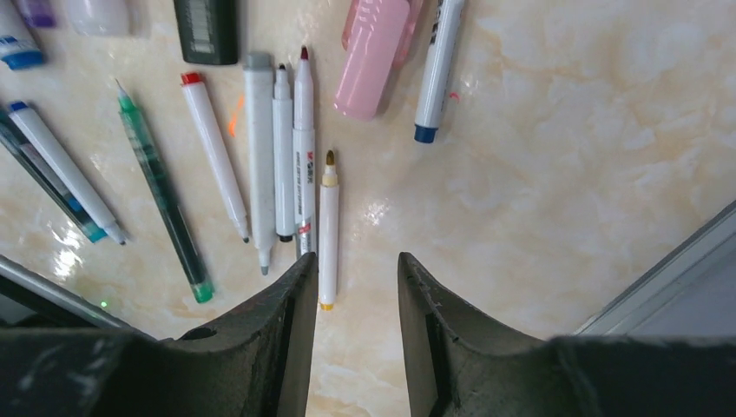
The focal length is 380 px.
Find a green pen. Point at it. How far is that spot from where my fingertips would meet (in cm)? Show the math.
Where the fingertips would meet: pixel (358, 263), depth ≈ 14.9 cm
Green pen: pixel (136, 129), depth ≈ 18.0 cm
Ahead = object depth − fingertip depth = 18.0 − 14.9 = 3.1 cm
Right of the fingertips ≈ -10.8 cm
Down from the fingertips ≈ -6.0 cm
Distance = √(ahead² + right² + down²) = √(3.1² + (-10.8)² + (-6.0)²) = 12.7 cm
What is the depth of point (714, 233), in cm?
17.2
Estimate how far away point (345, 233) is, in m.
0.196
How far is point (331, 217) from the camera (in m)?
0.186
